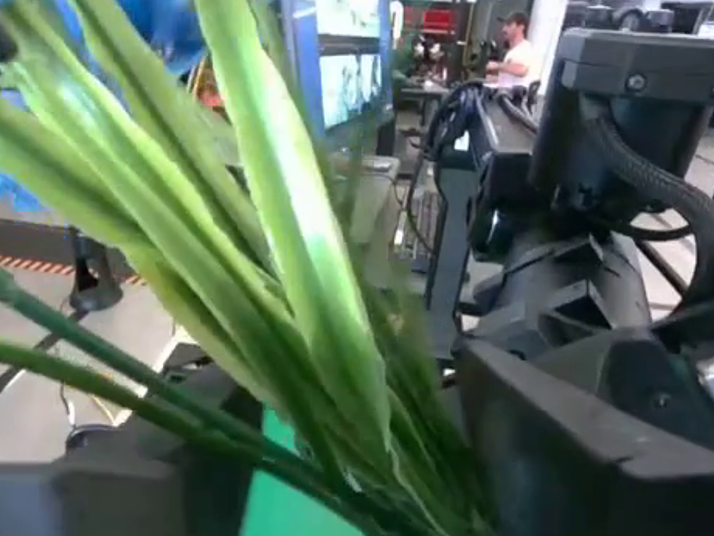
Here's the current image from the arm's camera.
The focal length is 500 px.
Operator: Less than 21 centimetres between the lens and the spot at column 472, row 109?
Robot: No.
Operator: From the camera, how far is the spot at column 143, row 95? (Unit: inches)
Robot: Approx. 3.2 inches.
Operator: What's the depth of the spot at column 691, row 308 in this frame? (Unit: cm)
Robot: Approx. 14.4 centimetres.
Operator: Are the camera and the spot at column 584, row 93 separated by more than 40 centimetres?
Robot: No.
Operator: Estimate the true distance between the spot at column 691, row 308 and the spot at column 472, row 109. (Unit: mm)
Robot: Approx. 327 millimetres.
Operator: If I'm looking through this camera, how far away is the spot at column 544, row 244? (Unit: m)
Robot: Approx. 0.224 metres.
